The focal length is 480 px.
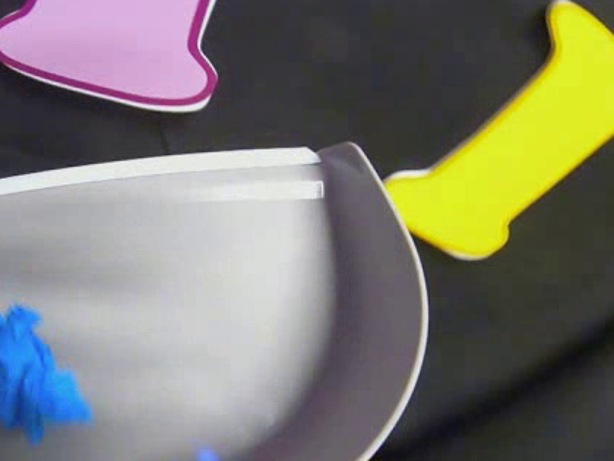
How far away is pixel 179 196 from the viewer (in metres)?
0.168

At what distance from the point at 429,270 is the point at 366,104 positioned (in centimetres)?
17.0

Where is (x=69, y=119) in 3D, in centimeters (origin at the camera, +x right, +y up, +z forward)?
(-14.0, 8.6, 26.3)

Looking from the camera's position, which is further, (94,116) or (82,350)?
(94,116)

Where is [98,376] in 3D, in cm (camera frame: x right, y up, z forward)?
(-6.6, -5.4, 13.4)

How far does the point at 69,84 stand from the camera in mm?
244

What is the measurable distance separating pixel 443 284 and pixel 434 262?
0.107 feet

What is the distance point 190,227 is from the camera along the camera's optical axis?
16.5 cm

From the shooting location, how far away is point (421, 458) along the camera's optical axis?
1.852 ft

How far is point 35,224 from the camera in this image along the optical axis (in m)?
0.149

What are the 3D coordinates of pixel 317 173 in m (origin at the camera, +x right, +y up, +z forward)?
(0.006, 0.025, 0.188)

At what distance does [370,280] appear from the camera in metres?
0.160

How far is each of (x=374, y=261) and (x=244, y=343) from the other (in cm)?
5.5

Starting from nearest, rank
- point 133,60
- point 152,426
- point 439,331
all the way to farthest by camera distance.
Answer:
point 152,426 < point 133,60 < point 439,331

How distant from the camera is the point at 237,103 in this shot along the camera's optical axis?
273 millimetres

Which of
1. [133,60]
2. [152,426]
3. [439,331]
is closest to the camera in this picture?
[152,426]

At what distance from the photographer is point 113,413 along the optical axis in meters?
0.128

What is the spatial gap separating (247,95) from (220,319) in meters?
0.170

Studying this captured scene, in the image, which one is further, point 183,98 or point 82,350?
point 183,98

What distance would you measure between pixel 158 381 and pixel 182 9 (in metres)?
0.210

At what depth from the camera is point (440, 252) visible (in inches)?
14.73

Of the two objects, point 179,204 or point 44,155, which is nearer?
point 179,204

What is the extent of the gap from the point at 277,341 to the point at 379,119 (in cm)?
19.1
